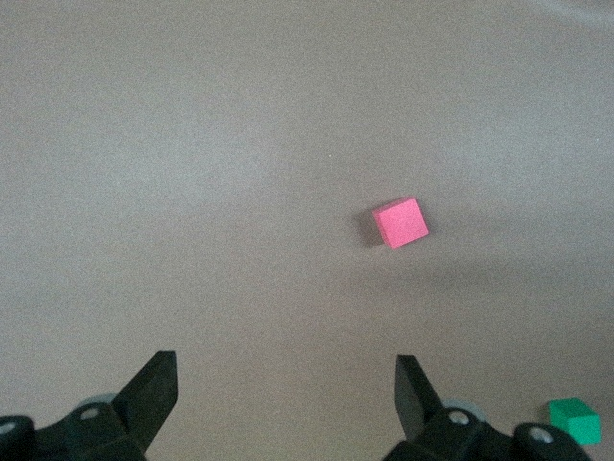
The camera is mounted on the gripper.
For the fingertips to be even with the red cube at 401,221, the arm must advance 40 centimeters.
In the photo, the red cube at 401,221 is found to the right of the gripper.
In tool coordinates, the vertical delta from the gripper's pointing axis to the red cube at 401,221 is 5 centimeters up.
